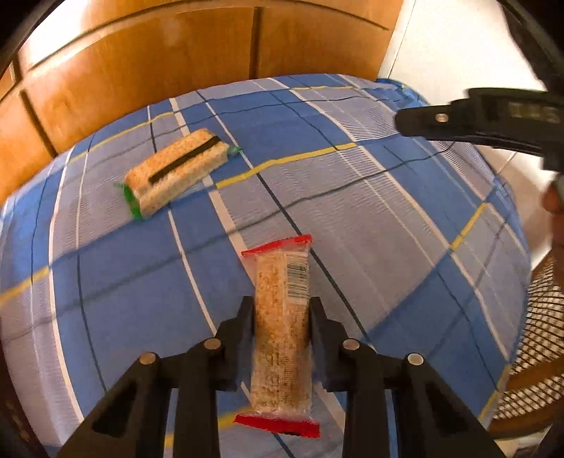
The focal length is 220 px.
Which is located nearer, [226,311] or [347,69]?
[226,311]

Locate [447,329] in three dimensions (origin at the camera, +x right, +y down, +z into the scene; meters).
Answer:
(0.134, 0.067, 0.124)

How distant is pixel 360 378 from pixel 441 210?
21.5 centimetres

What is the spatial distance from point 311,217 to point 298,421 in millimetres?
133

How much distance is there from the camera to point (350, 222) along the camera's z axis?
6.37 inches

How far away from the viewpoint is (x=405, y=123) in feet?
0.33

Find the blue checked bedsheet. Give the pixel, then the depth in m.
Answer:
(387, 218), 0.169 m

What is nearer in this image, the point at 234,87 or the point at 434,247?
the point at 434,247

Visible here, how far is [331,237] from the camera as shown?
0.15 metres

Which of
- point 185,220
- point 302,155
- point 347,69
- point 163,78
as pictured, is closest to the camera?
point 185,220

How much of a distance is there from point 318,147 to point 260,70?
24.8cm

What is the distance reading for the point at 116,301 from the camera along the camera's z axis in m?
0.11

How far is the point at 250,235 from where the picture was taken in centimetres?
14.8

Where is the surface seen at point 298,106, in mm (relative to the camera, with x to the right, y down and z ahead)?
(25, -182, 242)

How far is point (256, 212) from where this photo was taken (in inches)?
6.18

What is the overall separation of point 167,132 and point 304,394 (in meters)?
0.26

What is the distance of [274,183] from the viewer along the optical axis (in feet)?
0.56

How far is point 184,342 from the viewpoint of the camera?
0.358ft
